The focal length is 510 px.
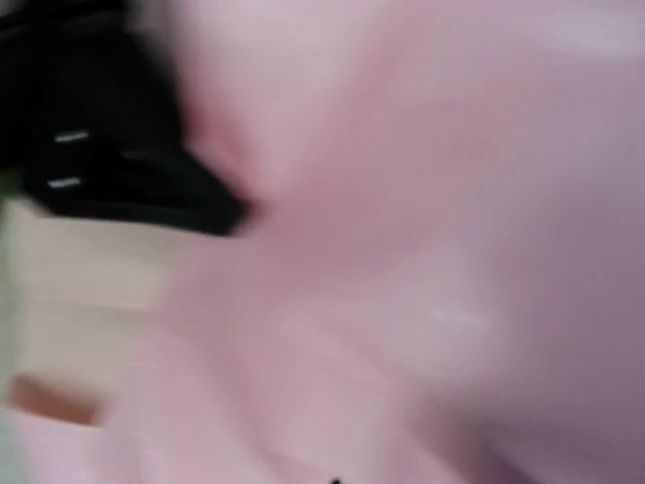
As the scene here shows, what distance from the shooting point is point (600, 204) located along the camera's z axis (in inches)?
5.05

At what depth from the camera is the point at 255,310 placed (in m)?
0.181

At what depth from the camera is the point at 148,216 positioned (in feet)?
0.572

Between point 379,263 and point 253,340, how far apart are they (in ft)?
0.177

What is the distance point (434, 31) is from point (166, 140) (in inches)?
3.73

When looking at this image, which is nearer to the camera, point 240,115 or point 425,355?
point 425,355

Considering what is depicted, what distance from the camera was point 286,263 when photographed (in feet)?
0.580

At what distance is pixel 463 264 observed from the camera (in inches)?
5.74

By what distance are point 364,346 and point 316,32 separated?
11.6cm

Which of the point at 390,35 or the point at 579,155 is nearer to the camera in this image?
the point at 579,155

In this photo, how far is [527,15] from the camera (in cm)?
14.7

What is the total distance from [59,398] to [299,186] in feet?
0.549

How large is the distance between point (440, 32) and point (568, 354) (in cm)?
10.8

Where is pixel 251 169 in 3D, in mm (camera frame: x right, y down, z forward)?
(-24, -26, 183)

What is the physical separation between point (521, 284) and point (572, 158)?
38 millimetres

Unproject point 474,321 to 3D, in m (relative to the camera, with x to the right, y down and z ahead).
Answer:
(0.044, 0.022, 0.141)

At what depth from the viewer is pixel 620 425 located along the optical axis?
0.116 metres

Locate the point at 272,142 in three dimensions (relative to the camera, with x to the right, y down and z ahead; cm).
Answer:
(-1.6, -3.7, 18.7)

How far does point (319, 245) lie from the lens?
0.562 feet

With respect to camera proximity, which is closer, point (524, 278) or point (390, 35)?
point (524, 278)

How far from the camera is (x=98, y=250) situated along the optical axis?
23.6 cm
